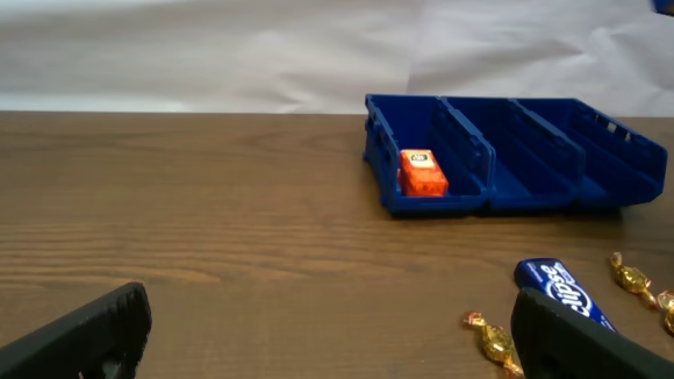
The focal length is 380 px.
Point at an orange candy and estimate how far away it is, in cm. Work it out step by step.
Position in the image: (422, 173)
Endpoints: (399, 173), (442, 173)
Size in pixels = 442 - 399 = 43 px
True size: about 4.5 cm
Depth = focal length * true size / size in pixels = 380 * 4.5 / 43 = 39.8 cm
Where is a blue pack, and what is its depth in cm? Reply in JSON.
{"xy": [564, 292], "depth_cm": 29.5}
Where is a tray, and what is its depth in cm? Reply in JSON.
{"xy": [540, 199], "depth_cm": 39.6}
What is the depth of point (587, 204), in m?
0.41
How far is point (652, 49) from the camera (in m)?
0.62
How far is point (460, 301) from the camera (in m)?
0.31
